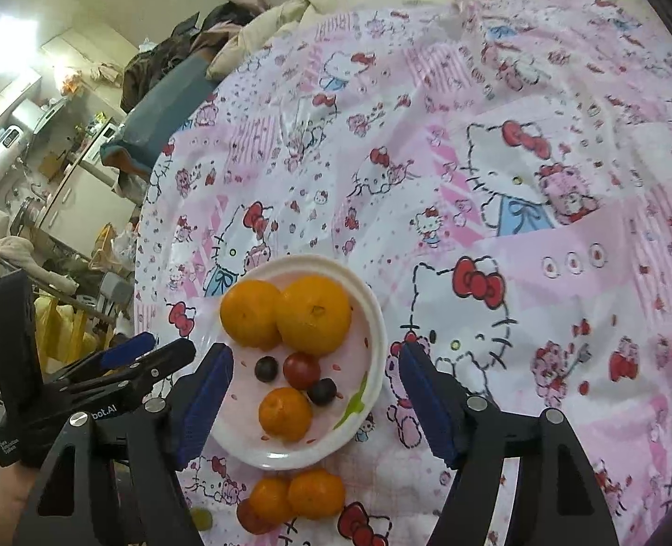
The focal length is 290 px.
| the loose tomato seen at <252, 516> or the spot at <94, 122> in front | loose tomato seen at <252, 516> |
| est. distance the loose tomato seen at <252, 516> to the spot at <412, 304> (cm) | 22.6 |
| the spot at <105, 106> depth estimate (cm) | 174.0 |
| the spot at <418, 238> depth value (cm) | 23.6 |
| deeper object, the spot at <499, 380> vs the spot at <412, 304> | spot at <412, 304> |
| the spot at <211, 482> distance from lens (cm) | 22.4 |
